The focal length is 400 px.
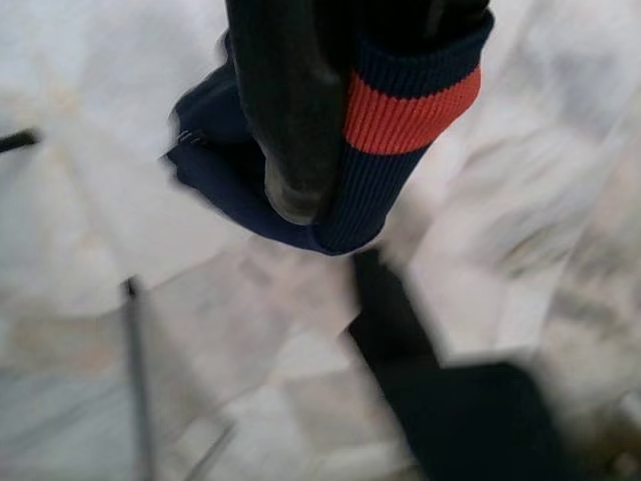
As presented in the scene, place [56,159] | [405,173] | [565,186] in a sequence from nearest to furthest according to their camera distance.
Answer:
1. [405,173]
2. [56,159]
3. [565,186]

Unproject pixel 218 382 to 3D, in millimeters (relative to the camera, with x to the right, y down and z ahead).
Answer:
(-214, 287, 841)

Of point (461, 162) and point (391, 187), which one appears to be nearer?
point (391, 187)

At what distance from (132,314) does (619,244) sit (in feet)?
3.300

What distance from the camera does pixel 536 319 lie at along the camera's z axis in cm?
91.2

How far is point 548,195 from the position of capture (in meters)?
0.791

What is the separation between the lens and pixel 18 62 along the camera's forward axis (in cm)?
56.6

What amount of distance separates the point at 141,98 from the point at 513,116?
61.1cm

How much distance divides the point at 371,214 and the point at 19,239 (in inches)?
32.78

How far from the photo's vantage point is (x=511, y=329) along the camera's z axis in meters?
0.910

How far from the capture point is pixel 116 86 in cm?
59.3

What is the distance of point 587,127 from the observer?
734 millimetres

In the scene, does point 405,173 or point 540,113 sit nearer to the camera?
point 405,173

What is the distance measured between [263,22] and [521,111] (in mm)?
750

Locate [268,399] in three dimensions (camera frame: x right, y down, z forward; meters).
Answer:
(-0.114, 0.337, 0.877)

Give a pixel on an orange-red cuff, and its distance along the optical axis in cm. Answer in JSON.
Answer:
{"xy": [411, 111], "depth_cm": 5.8}

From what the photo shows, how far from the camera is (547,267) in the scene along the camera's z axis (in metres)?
0.859

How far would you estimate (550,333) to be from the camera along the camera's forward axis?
93.7 centimetres
